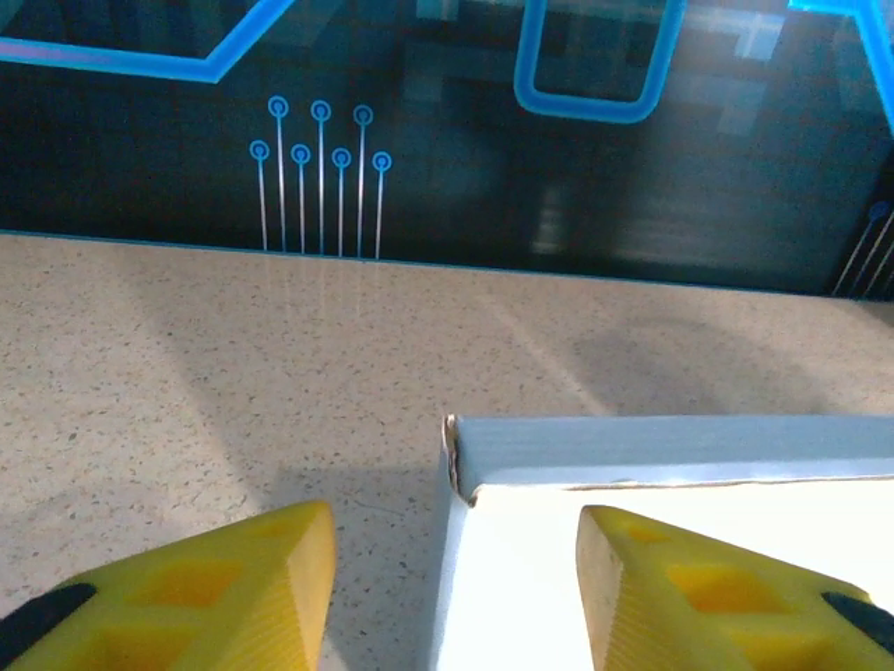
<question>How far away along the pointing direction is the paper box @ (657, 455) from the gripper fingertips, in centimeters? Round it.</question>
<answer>5cm</answer>
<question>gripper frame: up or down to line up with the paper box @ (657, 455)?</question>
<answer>down</answer>
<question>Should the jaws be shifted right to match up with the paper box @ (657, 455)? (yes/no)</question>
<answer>yes</answer>
